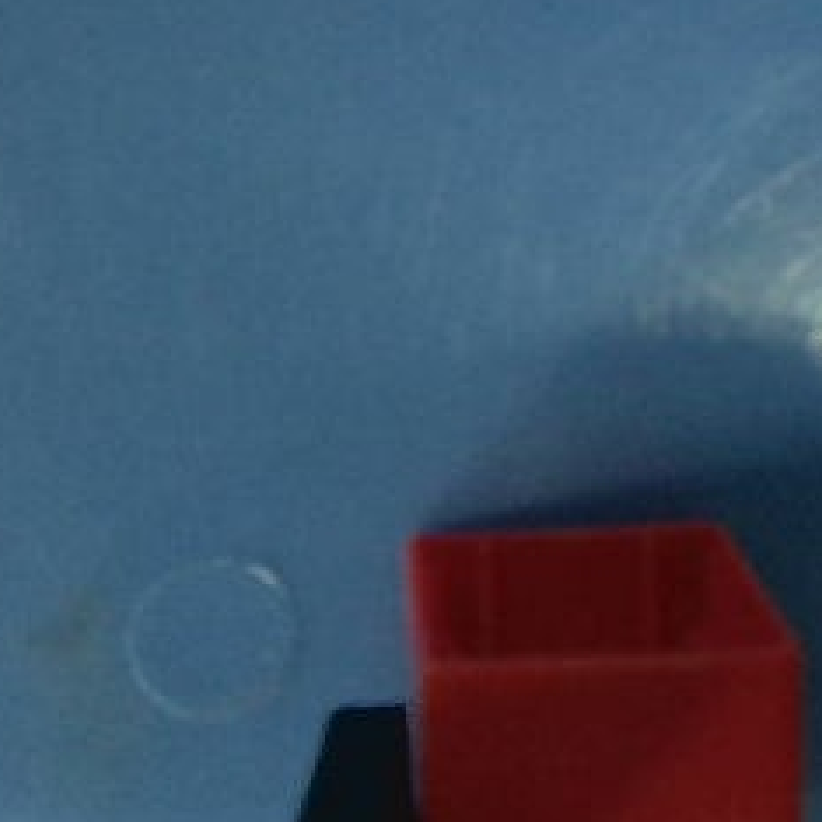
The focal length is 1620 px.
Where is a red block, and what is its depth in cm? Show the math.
Position in the image: (606, 673)
Edges: (420, 787), (797, 775)
Size in the image = sqrt((797 - 420)^2 + (787 - 775)^2) = 377 px
True size: about 3.1 cm
Distance from the camera = focal length * true size / size in the image = 1620 * 3.1 / 377 = 13.3 cm
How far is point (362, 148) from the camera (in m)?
0.154
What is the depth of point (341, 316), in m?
0.156
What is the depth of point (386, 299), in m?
0.157
